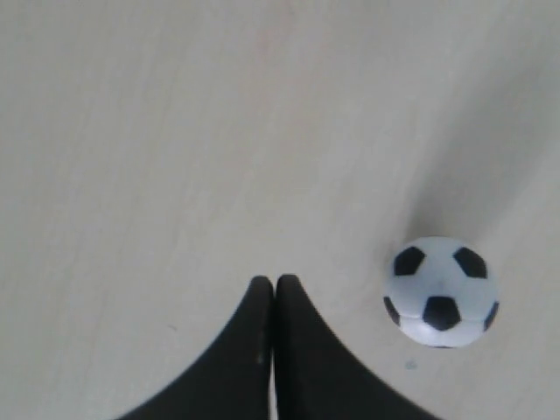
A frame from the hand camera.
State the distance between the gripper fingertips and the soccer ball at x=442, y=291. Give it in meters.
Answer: 0.046 meters
